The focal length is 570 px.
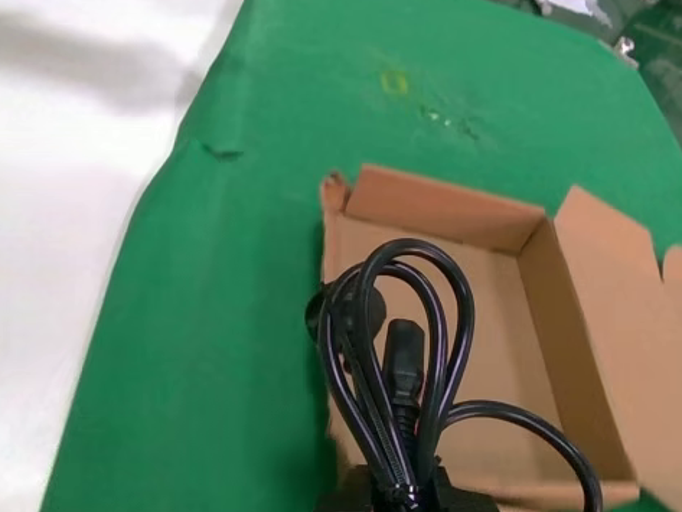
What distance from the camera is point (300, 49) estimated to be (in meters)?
0.637

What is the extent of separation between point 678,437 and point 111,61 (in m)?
0.574

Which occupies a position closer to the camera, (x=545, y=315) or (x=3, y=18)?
(x=545, y=315)

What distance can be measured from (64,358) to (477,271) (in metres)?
0.331

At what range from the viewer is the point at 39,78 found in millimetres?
493

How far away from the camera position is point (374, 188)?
1.535ft

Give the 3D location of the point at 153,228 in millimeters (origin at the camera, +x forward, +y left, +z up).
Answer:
(419, 137, 20)

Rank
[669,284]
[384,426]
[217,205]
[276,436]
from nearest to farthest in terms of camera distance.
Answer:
[384,426] < [276,436] < [217,205] < [669,284]

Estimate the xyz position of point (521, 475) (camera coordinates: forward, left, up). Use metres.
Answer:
(0.384, -0.126, -0.154)

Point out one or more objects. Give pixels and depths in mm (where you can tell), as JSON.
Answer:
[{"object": "empty box", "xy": [502, 349], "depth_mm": 451}, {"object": "cord", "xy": [394, 365]}]

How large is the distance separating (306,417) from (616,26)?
383.3 cm

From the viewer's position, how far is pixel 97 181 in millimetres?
442

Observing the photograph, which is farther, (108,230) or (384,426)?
(108,230)

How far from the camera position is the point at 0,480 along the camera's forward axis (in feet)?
0.972

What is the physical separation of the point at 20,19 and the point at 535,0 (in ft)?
10.704

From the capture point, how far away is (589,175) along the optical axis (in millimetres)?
657

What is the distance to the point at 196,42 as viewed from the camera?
0.596 m

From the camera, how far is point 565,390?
427 millimetres
